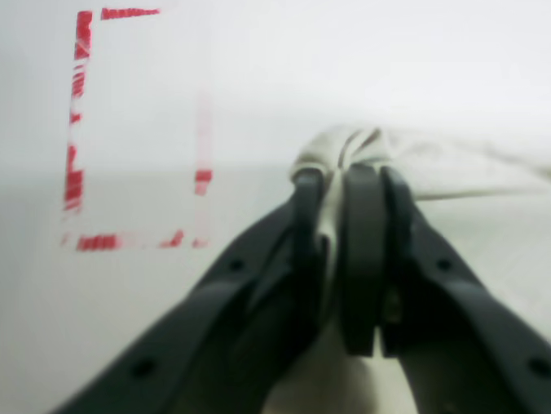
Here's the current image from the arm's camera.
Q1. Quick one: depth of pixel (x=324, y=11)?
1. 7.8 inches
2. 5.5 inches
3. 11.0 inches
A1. 3

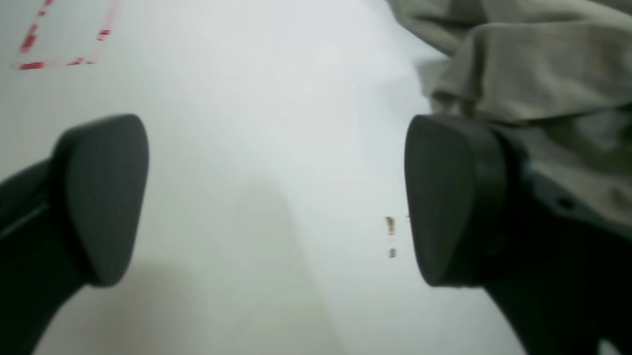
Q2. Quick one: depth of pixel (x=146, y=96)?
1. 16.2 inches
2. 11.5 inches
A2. 2

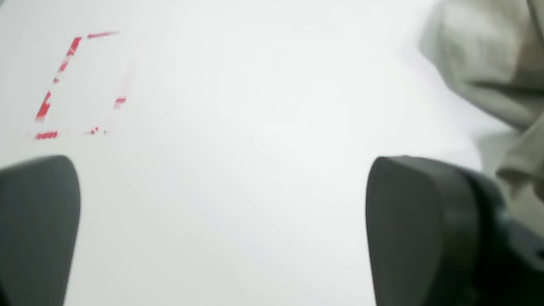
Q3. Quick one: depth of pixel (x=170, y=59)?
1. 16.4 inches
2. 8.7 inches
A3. 1

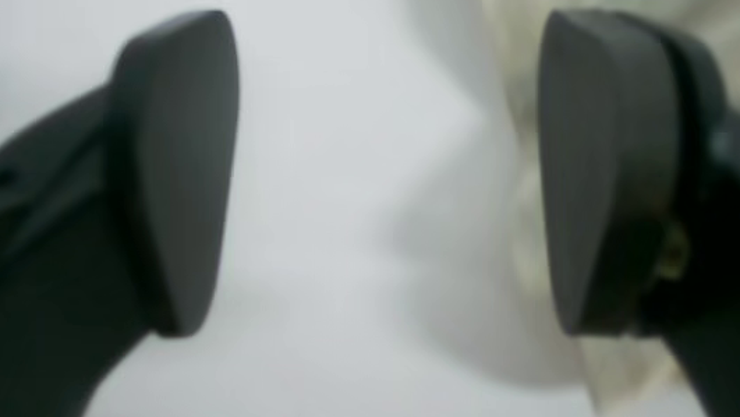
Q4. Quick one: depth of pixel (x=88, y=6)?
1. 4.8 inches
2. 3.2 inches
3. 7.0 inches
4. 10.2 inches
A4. 4

